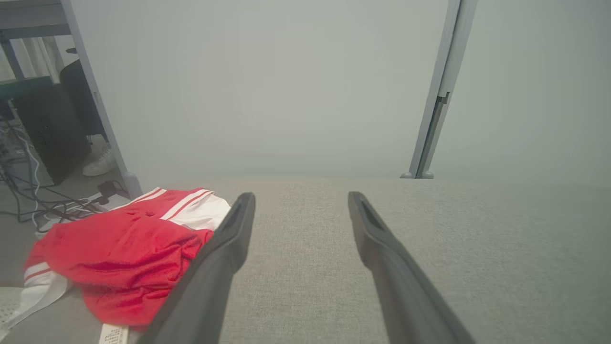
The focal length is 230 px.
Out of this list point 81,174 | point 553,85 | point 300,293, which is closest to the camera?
point 300,293

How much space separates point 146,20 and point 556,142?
1273 millimetres

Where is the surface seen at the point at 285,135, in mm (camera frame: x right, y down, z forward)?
(-62, -146, 738)

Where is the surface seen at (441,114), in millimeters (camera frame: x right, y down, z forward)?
(418, -206, 707)

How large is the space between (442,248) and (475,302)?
0.244 ft

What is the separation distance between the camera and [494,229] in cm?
33.5

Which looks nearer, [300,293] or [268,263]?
[300,293]

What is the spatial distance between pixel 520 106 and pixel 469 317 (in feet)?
2.498

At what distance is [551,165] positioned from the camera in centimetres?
76.9

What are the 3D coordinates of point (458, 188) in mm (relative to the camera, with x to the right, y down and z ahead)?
(301, 13, 455)

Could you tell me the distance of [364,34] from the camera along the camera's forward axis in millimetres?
603

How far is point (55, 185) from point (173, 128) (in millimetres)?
1056

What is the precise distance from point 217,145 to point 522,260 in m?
0.758

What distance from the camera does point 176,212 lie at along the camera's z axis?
1.118ft

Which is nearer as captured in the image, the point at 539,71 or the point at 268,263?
the point at 268,263

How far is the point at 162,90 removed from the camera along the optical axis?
0.665 m

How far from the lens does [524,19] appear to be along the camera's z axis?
0.573 metres

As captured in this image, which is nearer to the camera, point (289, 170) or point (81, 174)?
point (289, 170)

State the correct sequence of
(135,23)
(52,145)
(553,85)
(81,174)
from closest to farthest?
(135,23) < (553,85) < (52,145) < (81,174)

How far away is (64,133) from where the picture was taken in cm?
132.4

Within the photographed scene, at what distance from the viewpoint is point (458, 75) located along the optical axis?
0.651m

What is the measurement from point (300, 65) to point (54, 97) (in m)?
1.587

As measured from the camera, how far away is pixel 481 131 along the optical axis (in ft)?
2.380
